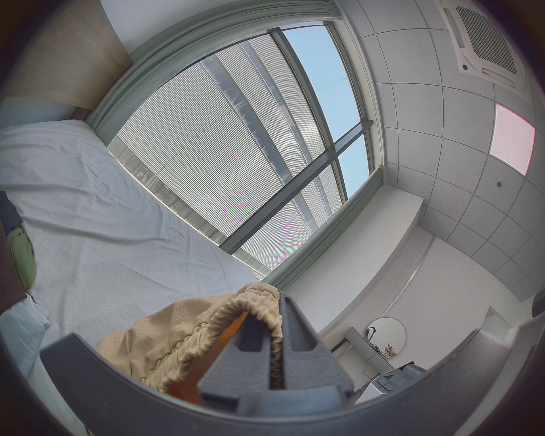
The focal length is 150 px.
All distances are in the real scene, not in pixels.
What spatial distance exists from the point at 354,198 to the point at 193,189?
2.090m

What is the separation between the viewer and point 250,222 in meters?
1.475

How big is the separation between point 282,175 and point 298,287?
4.933ft

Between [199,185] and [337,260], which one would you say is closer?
[199,185]

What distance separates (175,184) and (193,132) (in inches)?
16.39

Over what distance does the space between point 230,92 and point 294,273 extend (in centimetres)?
207.8

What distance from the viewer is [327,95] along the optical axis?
130.0 centimetres

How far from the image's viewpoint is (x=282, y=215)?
1581 millimetres

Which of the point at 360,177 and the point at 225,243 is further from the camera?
the point at 360,177

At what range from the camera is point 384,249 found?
1689 mm

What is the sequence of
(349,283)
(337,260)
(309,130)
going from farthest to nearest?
(337,260) → (349,283) → (309,130)

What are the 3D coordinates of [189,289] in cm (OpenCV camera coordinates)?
(-36.4, 31.2, 55.9)

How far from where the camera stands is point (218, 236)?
55.42 inches

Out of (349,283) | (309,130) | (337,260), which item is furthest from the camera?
(337,260)

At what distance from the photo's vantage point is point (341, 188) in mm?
1903

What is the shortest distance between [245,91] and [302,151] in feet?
2.701

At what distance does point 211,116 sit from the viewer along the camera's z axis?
922 millimetres

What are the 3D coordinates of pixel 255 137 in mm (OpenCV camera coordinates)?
(-145, -706, 1171)

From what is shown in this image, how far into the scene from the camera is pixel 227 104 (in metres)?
0.935

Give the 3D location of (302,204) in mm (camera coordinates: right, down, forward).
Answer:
(346, -165, 1672)

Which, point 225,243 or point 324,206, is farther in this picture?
point 324,206

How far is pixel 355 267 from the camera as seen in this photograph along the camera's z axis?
175.3 centimetres

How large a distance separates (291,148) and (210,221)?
3.501 feet
